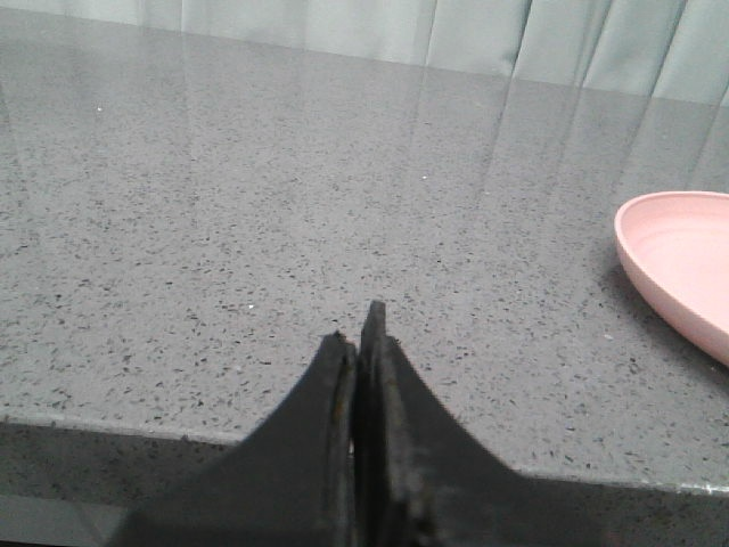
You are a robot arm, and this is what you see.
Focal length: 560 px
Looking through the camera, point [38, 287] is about nine inches away.
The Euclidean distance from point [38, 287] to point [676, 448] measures ten inches.
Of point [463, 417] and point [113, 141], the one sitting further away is point [113, 141].
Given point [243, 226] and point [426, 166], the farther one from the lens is point [426, 166].
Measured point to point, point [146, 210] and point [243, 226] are two inches apart.
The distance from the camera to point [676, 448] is eight inches.
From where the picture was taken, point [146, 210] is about twelve inches away.
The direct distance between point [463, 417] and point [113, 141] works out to twelve inches.
